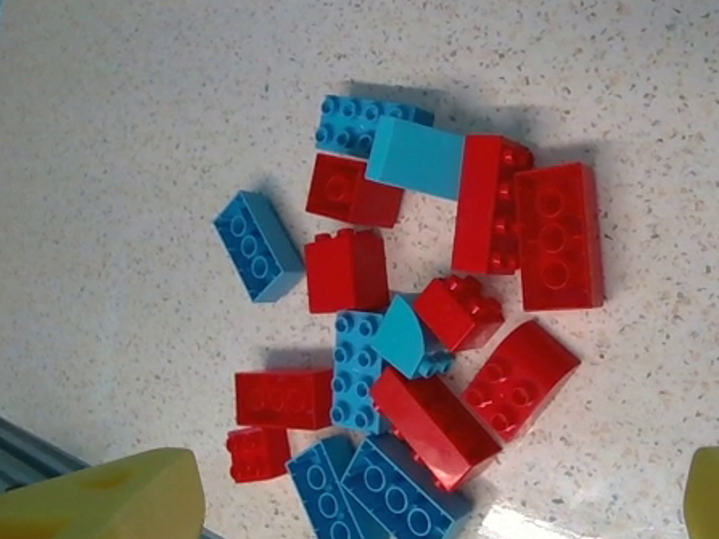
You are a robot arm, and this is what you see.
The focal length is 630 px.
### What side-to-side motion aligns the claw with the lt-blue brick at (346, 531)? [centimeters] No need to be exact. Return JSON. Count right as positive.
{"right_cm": -5}

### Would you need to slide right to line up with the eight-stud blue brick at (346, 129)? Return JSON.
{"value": false}

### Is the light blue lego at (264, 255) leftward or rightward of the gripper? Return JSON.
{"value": "left"}

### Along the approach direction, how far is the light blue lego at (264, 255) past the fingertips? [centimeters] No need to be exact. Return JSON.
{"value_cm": 27}

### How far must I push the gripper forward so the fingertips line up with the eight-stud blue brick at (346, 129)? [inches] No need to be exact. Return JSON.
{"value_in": 11}

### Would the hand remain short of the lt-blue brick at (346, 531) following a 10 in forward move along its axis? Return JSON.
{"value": false}

